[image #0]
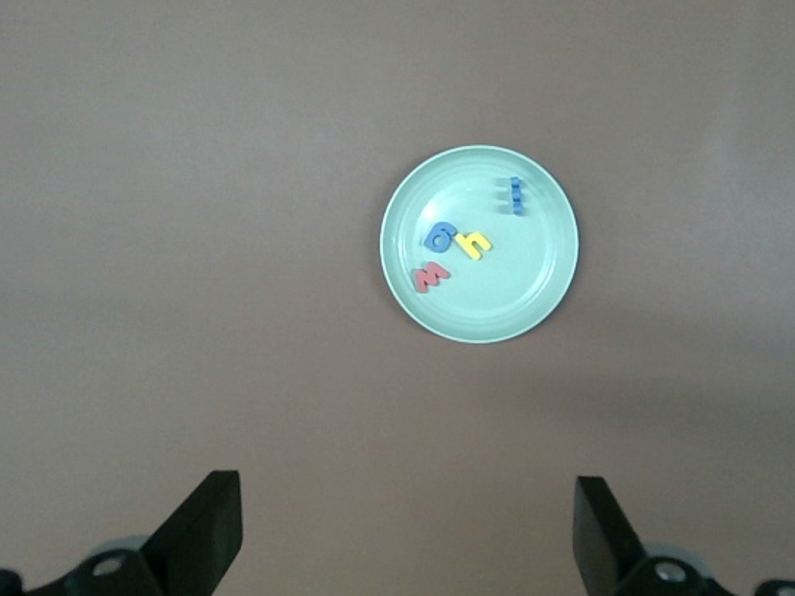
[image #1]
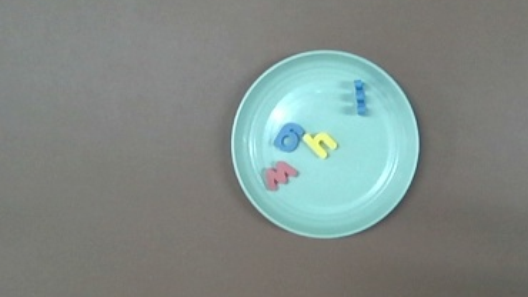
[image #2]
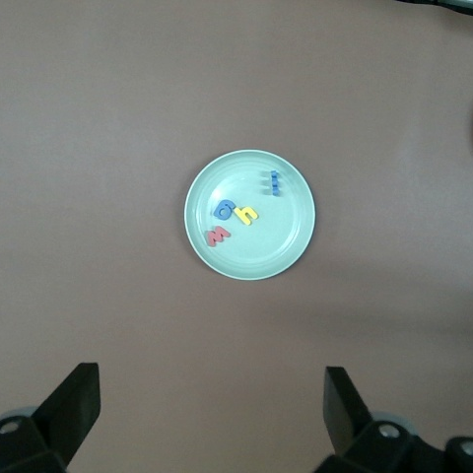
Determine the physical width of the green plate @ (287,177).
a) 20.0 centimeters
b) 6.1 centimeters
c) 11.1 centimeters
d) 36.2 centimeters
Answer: a)
